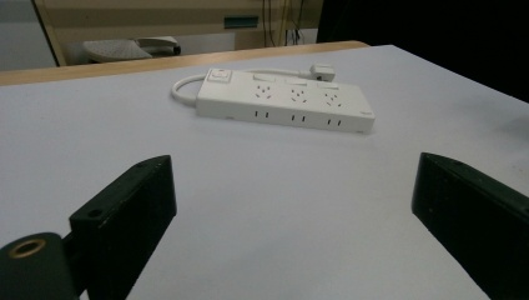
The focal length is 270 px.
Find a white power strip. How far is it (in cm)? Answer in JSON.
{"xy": [287, 99], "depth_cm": 32.9}
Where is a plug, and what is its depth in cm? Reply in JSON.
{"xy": [323, 70], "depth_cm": 39.5}
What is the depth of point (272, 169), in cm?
26.6
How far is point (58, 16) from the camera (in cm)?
113.1
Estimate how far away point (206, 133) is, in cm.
29.9
